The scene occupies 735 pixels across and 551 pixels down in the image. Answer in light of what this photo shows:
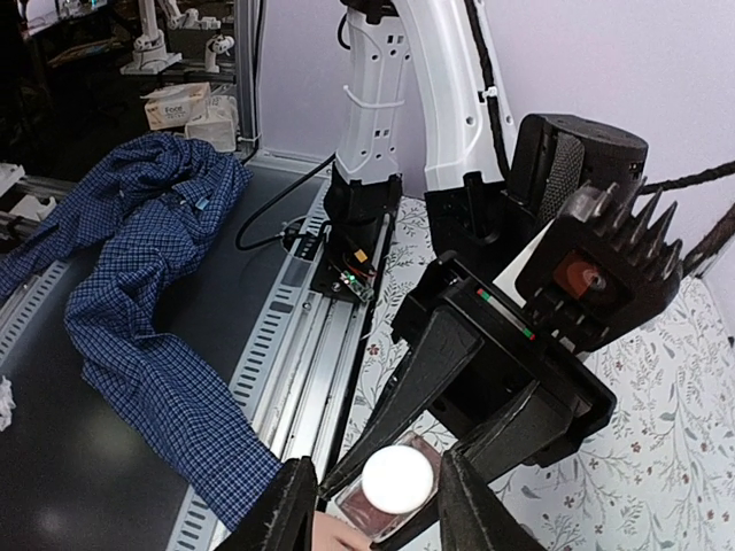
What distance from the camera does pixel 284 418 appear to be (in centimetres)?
39.3

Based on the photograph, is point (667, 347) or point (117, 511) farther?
point (667, 347)

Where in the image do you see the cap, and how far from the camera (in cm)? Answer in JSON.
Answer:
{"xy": [399, 479], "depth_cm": 7.8}

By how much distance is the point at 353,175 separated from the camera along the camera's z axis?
425 millimetres

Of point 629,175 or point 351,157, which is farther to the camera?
point 351,157

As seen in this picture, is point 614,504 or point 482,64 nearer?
point 482,64

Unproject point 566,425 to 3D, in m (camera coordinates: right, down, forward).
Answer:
(0.070, 0.054, 0.120)

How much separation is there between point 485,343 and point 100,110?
3.145 meters

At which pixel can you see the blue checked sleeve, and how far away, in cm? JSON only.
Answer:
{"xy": [149, 379], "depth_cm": 33.8}

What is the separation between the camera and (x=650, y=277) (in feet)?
0.234

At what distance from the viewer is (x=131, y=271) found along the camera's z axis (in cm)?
39.3

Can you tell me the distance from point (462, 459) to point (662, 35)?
27.03 inches

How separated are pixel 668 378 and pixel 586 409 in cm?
52.2

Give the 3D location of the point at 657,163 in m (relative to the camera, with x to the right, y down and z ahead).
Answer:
(0.535, -0.203, 0.571)

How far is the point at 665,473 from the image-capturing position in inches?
14.55

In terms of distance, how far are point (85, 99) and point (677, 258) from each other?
3.379m

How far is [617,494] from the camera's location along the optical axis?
13.98 inches

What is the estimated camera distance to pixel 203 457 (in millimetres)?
303

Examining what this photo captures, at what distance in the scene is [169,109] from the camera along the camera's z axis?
2.385 ft
